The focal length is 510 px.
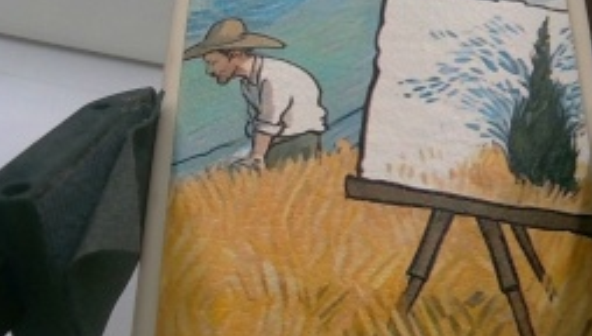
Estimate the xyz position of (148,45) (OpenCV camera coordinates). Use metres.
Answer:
(-0.088, -0.074, 0.316)

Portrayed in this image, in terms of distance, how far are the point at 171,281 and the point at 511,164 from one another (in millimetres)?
57

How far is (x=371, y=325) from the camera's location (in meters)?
0.07

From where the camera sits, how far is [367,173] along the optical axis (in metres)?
0.08

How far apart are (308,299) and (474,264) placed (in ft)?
0.08

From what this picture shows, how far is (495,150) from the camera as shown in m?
0.08

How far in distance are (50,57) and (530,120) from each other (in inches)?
12.24

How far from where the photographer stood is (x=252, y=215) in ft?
0.27

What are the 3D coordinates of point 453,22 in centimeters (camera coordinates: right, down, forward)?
(2.8, -2.6, 8.7)

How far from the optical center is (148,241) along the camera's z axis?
83 mm

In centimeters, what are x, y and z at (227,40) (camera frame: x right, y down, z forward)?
(-1.2, -2.2, 9.1)

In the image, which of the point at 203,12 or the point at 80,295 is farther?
the point at 203,12

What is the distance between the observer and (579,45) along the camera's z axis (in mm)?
85

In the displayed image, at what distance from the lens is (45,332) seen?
0.07 m

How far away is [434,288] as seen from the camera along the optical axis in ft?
0.24

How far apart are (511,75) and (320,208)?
4.0 cm

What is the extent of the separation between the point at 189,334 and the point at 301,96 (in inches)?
1.60

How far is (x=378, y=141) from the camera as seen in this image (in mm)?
83

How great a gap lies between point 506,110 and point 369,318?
0.04m
